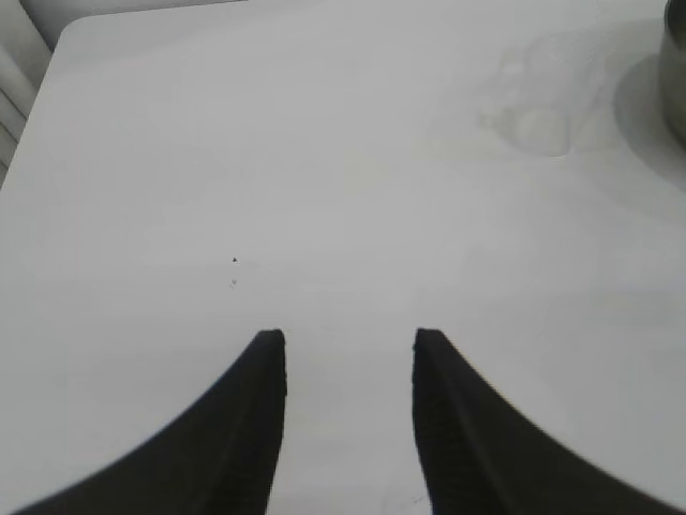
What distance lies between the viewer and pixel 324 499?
1.034 feet

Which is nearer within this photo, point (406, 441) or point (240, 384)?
point (240, 384)

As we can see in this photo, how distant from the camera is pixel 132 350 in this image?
377mm

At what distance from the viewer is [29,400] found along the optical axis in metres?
0.365

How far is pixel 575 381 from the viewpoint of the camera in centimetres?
34.2

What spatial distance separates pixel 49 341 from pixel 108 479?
36.9 centimetres

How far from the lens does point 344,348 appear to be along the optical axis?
0.365 meters

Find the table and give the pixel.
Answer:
[323, 161]

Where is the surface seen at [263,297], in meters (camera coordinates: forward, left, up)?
(0.391, 0.061, -0.038)

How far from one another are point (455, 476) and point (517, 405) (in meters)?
0.270

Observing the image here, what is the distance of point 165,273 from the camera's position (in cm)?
40.9

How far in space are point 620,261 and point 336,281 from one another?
0.198 meters

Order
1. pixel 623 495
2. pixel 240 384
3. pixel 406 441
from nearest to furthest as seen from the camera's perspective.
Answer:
pixel 623 495 < pixel 240 384 < pixel 406 441

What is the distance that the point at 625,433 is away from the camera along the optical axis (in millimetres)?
323

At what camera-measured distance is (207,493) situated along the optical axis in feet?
0.210

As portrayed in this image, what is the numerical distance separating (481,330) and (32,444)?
293 millimetres

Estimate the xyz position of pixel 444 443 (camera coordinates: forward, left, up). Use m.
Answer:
(0.093, -0.016, -0.034)

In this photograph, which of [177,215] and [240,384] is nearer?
[240,384]
